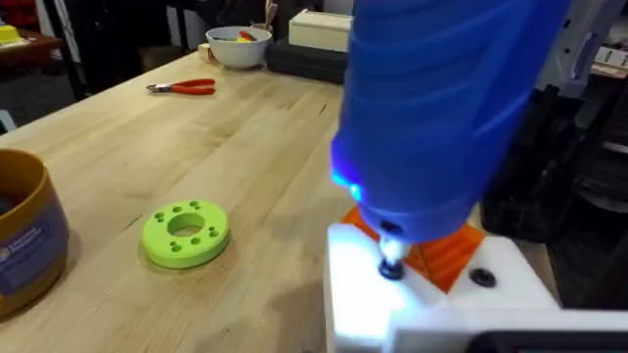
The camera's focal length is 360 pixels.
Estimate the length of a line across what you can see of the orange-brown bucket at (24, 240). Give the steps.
True span ≈ 12.9 cm
Opposite edges: (34, 155), (34, 300)
Span in pixels = 300 - 155 = 145 px
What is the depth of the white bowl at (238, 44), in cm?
81.8
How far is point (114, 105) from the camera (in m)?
0.656
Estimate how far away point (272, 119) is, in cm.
64.2
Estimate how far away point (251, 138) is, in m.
0.577
